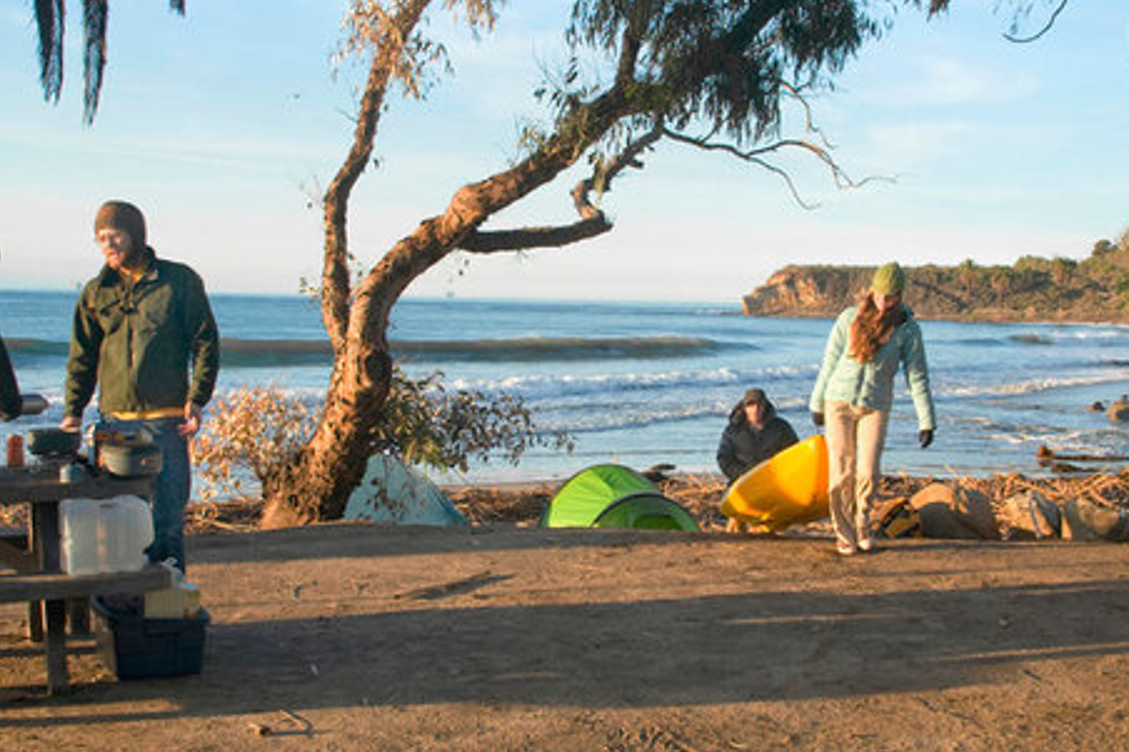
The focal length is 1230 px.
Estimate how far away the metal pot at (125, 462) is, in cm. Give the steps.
Endpoints: (97, 460), (161, 459)
Physical span: about 23.5 cm
Span in the image = sqrt((161 - 97)^2 + (460 - 459)^2) = 64 px
Depth = focal length * physical span / span in the image = 1230 * 23.5 / 64 = 451.6 cm
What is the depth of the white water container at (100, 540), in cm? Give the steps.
Endpoints: (60, 535), (153, 535)
Physical span: about 34.1 cm
Span in the image = 153 - 60 = 93 px
Depth = focal length * physical span / span in the image = 1230 * 34.1 / 93 = 451.0 cm
